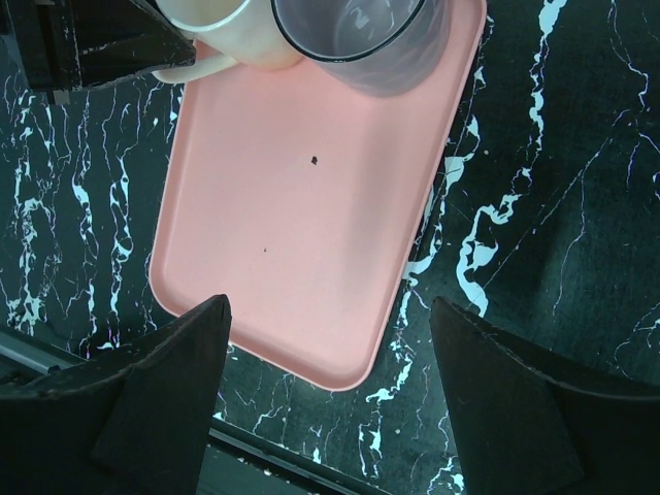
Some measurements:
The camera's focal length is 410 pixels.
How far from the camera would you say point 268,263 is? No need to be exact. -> 33cm
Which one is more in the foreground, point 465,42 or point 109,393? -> Point 109,393
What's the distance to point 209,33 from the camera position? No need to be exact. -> 23cm
